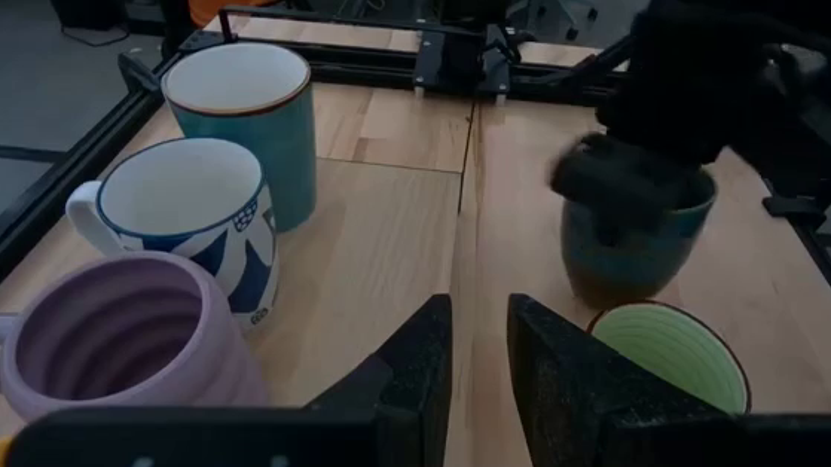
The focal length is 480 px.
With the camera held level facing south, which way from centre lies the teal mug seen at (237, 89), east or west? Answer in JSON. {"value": "east"}
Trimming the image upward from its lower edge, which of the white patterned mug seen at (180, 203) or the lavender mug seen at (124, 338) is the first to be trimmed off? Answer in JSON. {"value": "the lavender mug"}
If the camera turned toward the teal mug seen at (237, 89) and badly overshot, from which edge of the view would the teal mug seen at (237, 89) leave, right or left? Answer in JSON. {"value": "right"}
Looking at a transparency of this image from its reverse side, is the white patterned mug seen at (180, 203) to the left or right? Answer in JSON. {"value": "right"}
